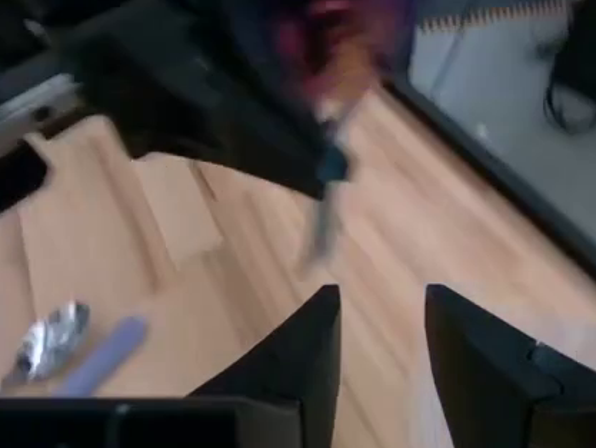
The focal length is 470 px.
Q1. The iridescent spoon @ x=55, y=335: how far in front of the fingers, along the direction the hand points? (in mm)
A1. About 145 millimeters

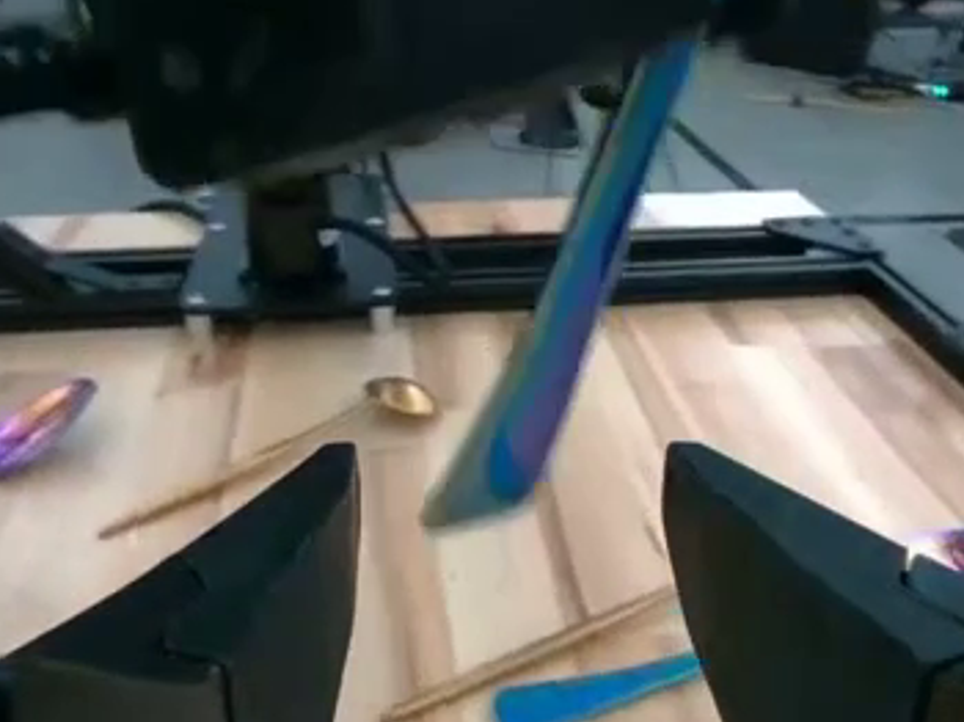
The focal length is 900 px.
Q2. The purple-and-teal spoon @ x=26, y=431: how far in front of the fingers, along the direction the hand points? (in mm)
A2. About 279 millimeters

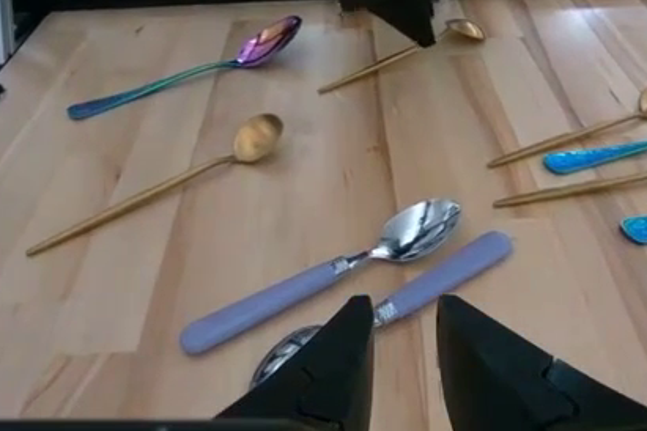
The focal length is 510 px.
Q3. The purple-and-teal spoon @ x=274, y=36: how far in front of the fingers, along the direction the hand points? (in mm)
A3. About 377 millimeters

